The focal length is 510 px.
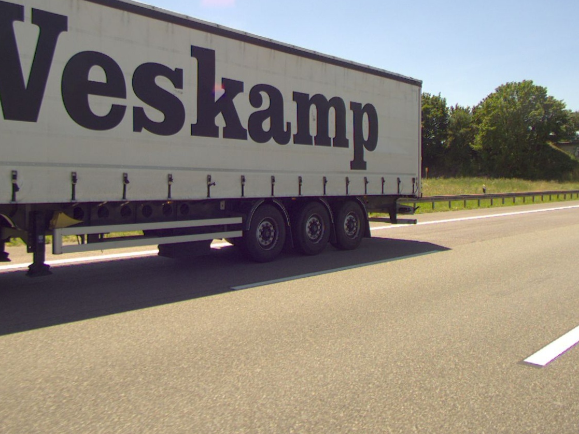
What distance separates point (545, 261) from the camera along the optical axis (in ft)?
33.5

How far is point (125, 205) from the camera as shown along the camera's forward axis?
771 centimetres

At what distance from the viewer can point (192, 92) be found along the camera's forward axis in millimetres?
8037

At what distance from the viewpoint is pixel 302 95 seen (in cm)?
1013

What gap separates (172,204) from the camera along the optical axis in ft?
27.8

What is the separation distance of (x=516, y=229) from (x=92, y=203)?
13709mm

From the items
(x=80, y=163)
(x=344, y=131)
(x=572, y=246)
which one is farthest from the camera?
(x=572, y=246)

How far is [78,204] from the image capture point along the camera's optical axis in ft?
23.0

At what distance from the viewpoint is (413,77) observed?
43.4 feet

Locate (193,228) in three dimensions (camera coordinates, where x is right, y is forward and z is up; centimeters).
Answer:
(-160, 846, -19)

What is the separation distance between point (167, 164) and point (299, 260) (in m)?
3.24

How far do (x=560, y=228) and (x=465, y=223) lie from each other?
2.78 meters

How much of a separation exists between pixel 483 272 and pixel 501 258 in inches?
67.7

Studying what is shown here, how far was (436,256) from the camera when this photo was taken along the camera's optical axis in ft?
35.0

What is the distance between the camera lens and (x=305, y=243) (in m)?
10.8

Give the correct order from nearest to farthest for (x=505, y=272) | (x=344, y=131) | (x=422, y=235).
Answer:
(x=505, y=272) < (x=344, y=131) < (x=422, y=235)

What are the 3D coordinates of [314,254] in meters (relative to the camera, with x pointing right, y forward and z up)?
(0.47, 10.63, -0.72)

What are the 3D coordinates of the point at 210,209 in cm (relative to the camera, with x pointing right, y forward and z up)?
(-142, 911, 13)

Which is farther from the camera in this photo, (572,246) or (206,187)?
(572,246)

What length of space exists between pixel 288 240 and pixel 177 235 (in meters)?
2.65

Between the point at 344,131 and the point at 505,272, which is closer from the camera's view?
the point at 505,272

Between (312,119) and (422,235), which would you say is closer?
(312,119)

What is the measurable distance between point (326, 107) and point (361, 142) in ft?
4.59
